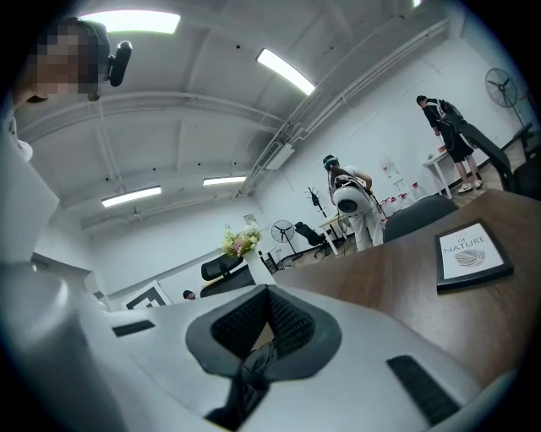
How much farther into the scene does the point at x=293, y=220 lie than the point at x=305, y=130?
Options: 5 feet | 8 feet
5 feet
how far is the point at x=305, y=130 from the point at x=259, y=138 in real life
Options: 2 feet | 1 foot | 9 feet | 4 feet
4 feet
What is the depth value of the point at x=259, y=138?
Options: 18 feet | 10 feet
10 feet
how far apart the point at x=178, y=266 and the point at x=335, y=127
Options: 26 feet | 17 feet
17 feet
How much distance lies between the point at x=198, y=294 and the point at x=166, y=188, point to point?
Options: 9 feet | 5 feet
9 feet
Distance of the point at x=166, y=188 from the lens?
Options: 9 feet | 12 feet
9 feet
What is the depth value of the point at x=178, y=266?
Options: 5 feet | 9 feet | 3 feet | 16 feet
9 feet
